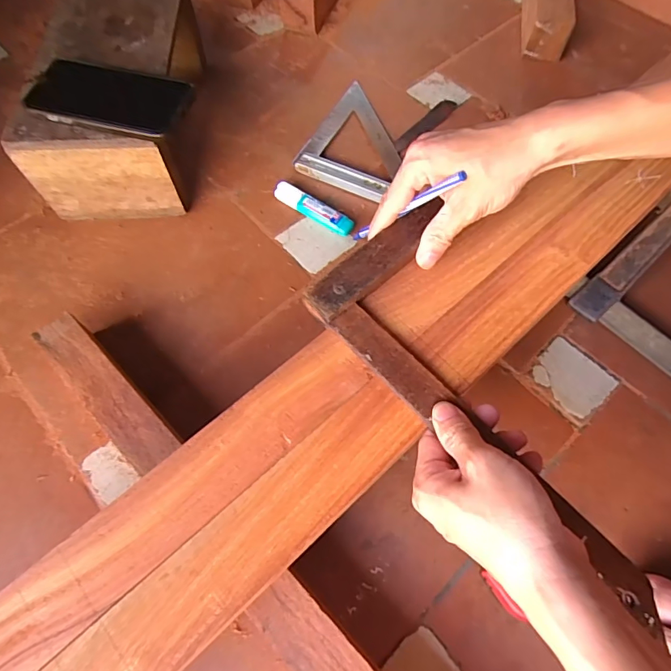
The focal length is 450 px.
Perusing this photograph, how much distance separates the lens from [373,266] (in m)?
0.369

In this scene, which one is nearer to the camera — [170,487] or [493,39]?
[170,487]

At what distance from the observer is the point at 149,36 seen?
19.84 inches

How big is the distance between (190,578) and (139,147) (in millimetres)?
391

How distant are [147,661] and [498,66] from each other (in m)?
0.810

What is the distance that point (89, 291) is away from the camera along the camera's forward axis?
0.496 metres

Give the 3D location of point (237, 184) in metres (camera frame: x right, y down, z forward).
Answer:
(-0.124, -0.190, 0.567)

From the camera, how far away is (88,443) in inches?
16.86

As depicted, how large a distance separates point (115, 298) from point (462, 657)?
1.547ft

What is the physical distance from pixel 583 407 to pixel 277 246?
370mm

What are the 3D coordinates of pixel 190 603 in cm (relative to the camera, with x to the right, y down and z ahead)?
(-9.0, 16.7, 28.0)

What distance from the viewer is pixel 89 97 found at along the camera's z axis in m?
0.454

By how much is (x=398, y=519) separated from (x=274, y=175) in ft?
1.392

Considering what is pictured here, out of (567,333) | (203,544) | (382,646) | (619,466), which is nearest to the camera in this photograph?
(203,544)

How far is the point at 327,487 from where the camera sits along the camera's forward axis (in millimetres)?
311

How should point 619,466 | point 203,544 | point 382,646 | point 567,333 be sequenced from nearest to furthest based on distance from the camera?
point 203,544, point 382,646, point 619,466, point 567,333

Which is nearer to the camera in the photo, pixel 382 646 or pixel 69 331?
pixel 382 646

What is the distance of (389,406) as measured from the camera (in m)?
0.336

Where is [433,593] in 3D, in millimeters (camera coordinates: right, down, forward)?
(81, 214, 374)

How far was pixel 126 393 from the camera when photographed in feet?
1.297

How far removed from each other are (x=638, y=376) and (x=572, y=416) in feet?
0.287

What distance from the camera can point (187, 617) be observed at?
27.7 cm

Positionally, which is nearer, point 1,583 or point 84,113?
point 1,583
